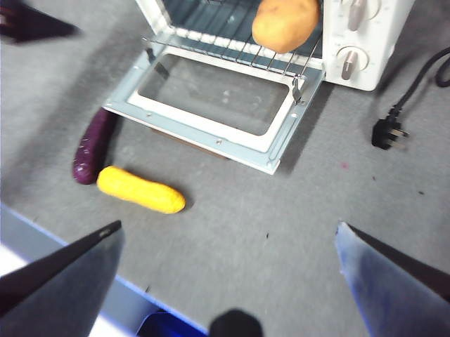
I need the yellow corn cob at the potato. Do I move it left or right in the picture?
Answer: Right
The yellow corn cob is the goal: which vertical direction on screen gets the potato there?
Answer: Down
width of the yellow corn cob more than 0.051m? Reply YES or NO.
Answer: NO
